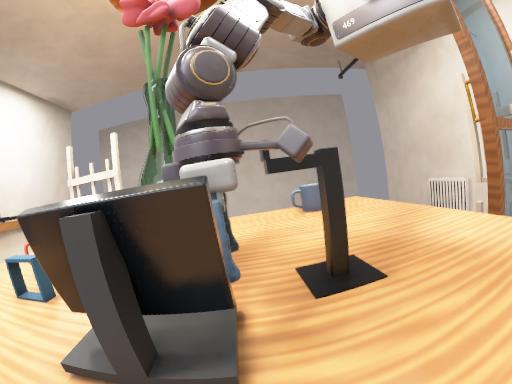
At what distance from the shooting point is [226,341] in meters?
0.17

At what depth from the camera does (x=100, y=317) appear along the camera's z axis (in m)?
0.11

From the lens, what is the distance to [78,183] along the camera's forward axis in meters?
1.18

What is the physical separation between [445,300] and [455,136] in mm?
2737

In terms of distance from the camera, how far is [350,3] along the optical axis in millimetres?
372

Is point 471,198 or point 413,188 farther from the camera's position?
point 413,188

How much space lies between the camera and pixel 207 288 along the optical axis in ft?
0.52

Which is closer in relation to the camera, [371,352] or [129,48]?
[371,352]

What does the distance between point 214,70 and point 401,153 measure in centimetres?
352.3

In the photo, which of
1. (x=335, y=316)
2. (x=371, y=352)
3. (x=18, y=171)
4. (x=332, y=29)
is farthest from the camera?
(x=18, y=171)

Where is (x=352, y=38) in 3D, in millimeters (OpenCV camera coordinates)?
(212, -337, 402)

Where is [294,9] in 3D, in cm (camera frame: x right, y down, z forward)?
(8.6, -40.9, 40.4)

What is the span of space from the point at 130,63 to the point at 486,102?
11.096 ft

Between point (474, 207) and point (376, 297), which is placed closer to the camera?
point (376, 297)

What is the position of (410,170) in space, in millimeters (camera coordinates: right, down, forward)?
(2186, -304, 2781)

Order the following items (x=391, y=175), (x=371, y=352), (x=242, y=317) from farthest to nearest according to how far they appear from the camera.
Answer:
(x=391, y=175) > (x=242, y=317) > (x=371, y=352)

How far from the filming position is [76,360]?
0.12 meters

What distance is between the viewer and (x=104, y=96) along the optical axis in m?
3.04

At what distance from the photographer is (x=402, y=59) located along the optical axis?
2360mm

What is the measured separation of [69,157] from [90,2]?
4.652ft

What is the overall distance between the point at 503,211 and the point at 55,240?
44.28 inches

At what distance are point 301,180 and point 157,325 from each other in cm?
502.3

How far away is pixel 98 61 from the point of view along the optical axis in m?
2.08
